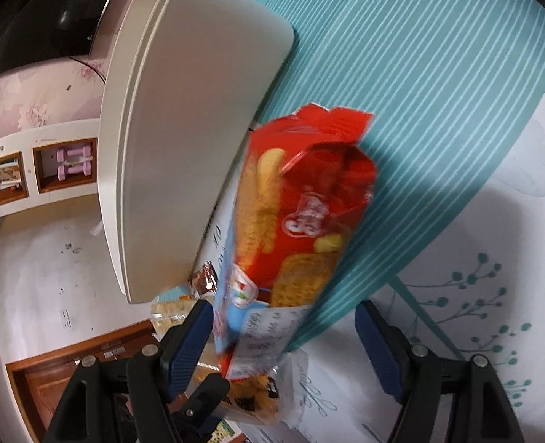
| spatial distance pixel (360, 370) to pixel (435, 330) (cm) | 6.0 |
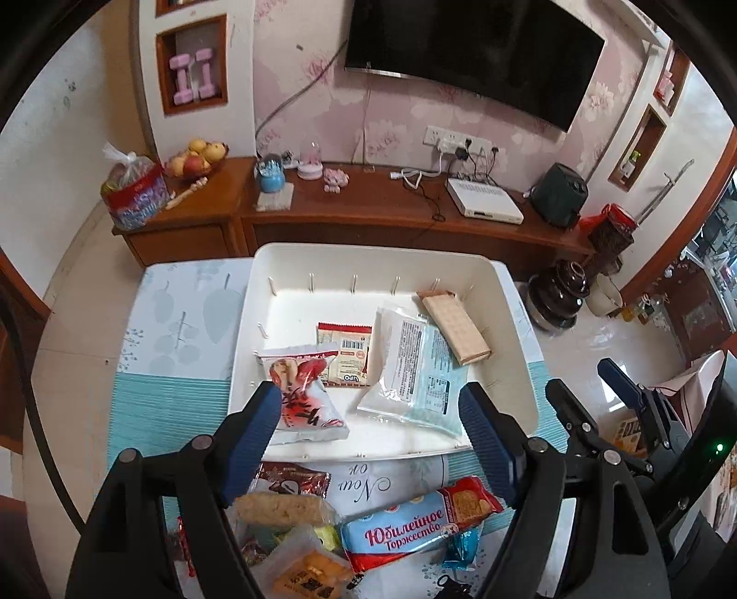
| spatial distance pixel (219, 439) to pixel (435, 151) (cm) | 137.9 |
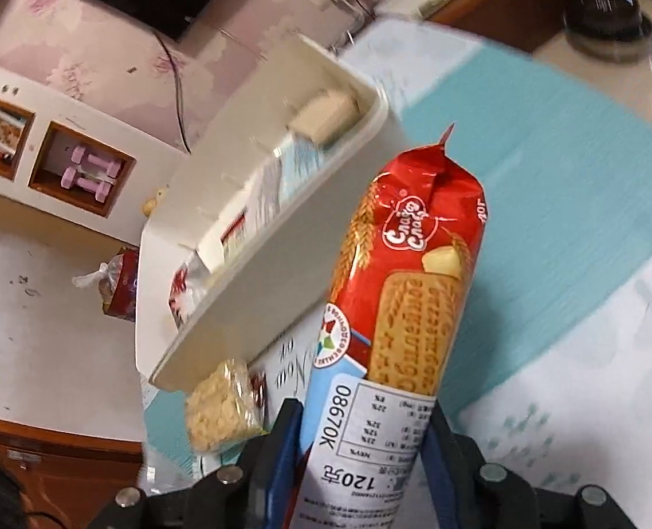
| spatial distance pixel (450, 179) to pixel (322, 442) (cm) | 8.6 |
